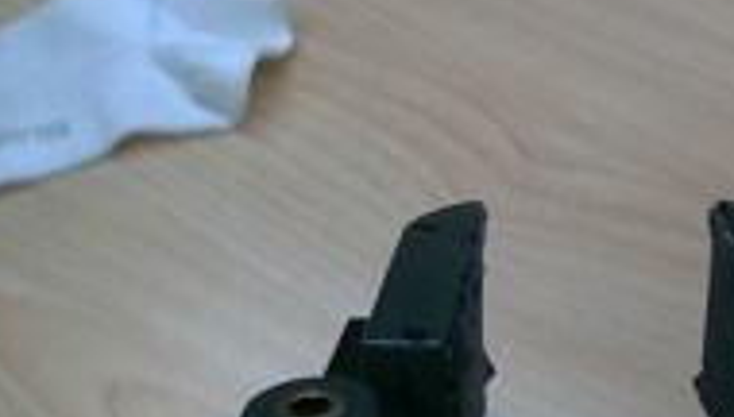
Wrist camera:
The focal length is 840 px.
Looking through the camera, the point at 658,225 is about 21.9 centimeters away.
In this image, the depth of the point at 674,407 is roughly 18.5 centimeters.
The image puts the point at 643,113 at a depth of 24.7 centimeters.
